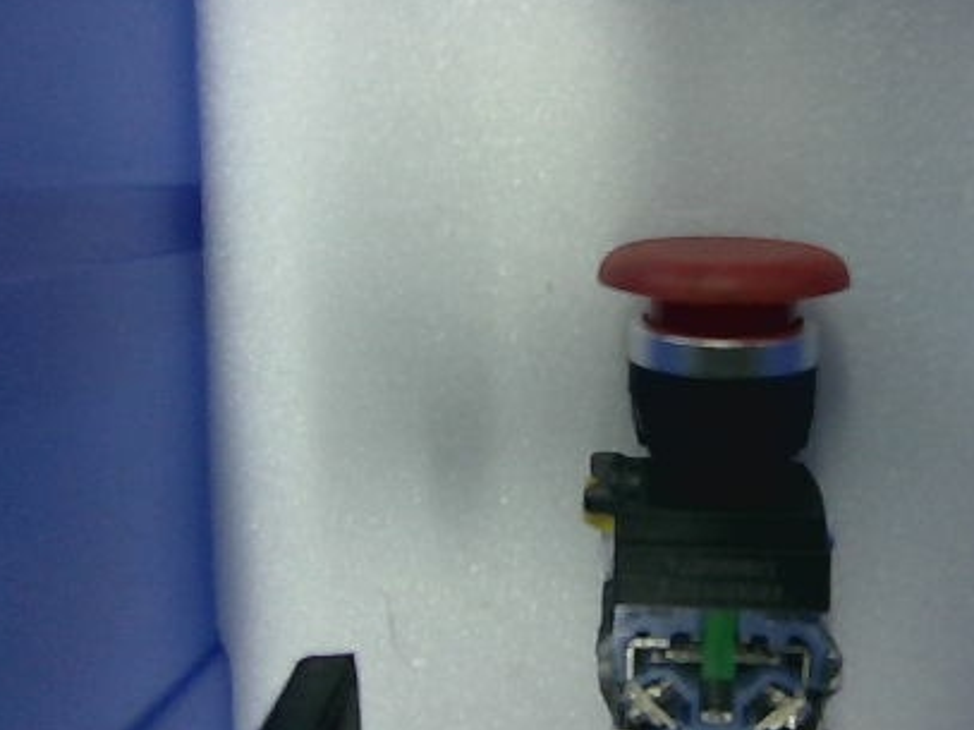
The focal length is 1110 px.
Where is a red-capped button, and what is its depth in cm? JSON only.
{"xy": [711, 286], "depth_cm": 15.9}
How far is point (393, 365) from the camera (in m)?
0.196
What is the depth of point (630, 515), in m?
0.165
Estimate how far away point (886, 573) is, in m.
0.196
